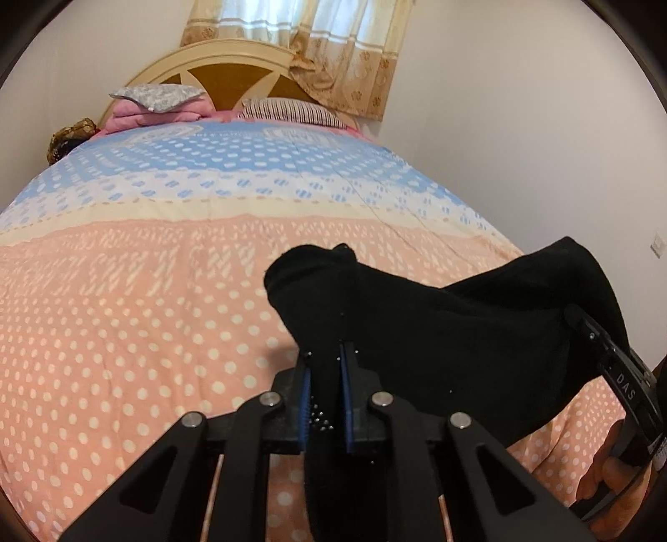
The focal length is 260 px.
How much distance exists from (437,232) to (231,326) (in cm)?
43.7

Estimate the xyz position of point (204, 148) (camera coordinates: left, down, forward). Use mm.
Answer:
(354, -400, 610)

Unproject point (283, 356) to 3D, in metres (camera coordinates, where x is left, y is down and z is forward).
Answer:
(0.034, 0.057, 0.201)

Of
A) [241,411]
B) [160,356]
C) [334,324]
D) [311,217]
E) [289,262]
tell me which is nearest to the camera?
[241,411]

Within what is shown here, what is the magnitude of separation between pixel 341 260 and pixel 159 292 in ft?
0.67

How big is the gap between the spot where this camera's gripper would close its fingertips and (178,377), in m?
0.13

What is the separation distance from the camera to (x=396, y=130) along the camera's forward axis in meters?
1.73

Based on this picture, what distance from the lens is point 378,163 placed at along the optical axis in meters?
0.81

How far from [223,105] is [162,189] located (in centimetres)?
135.1

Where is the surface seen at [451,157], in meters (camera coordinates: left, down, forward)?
(-0.910, -0.925, 1.532)

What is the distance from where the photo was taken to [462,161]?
144.4 cm

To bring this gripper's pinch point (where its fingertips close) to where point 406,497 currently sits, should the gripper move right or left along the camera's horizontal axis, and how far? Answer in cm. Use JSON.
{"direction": "right", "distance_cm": 1.8}

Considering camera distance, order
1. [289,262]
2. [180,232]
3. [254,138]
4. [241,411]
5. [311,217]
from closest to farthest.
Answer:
[241,411] < [289,262] < [180,232] < [311,217] < [254,138]

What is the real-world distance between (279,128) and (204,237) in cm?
94.2

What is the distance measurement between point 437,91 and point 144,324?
226.6cm

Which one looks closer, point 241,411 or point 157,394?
point 241,411

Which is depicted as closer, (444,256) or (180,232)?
(180,232)

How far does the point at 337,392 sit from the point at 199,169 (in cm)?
55.5

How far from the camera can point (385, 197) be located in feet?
1.81

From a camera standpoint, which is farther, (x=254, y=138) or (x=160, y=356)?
(x=254, y=138)

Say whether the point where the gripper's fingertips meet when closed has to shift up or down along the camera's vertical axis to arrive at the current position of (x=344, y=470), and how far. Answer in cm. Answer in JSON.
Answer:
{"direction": "down", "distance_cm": 4.2}

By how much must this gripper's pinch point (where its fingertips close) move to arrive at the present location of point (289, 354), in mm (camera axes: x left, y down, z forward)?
(29, 22, 73)

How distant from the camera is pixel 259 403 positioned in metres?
0.07

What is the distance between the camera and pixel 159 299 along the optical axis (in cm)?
22.4

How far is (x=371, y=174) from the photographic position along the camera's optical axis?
67.9 centimetres

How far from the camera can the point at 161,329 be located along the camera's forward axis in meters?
0.20

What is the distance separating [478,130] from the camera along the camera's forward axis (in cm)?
124.3
